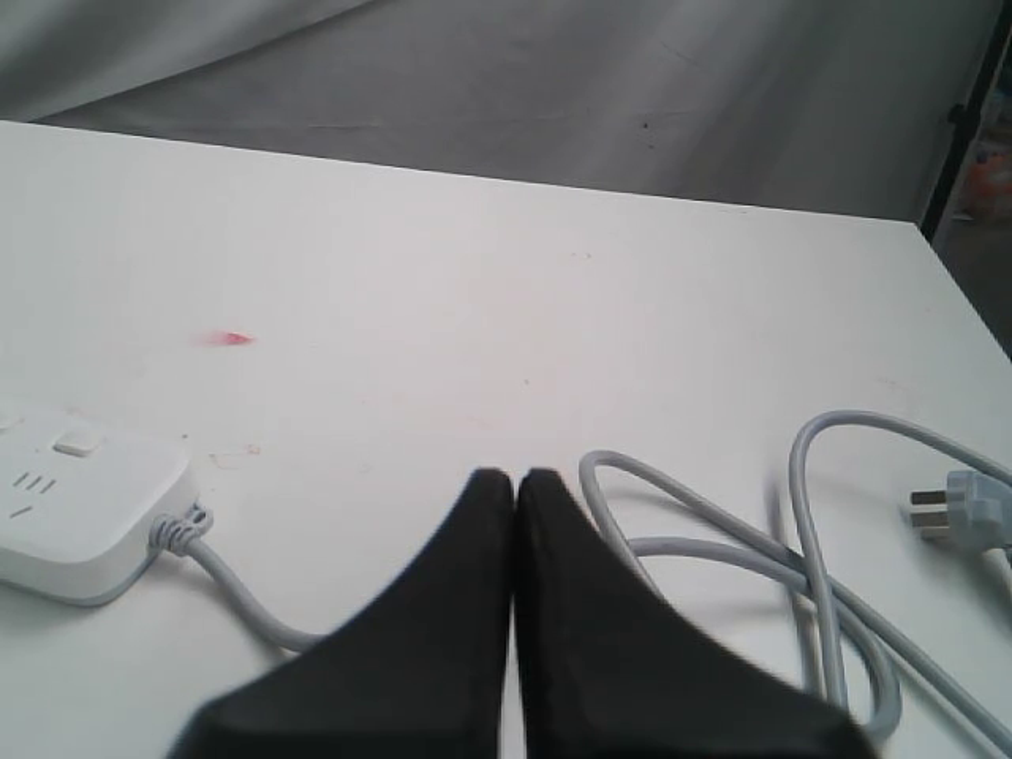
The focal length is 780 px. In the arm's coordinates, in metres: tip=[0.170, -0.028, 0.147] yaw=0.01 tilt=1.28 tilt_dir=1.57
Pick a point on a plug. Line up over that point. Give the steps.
Plug: at (955, 509)
Where the gripper would land: below the picture
Error right in the picture ≈ 0.214 m
Error up in the picture ≈ 0.162 m
Picture right, in the arm's axes = (cos(yaw), sin(yaw)) = (cos(0.01), sin(0.01)) = (1.000, 0.010)
Picture up, in the arm's axes = (-sin(yaw), cos(yaw)) = (-0.010, 1.000)
Move = error right * picture right + error up * picture up = 0.214 * (1.000, 0.010) + 0.162 * (-0.010, 1.000) = (0.212, 0.164) m
Target = tip + move = (0.170, -0.028) + (0.212, 0.164) = (0.382, 0.136) m
Length of the move = sqrt(0.212^2 + 0.164^2) = 0.268 m
Lined up before the move (within 0.02 m)? 0.268 >= 0.02, so no
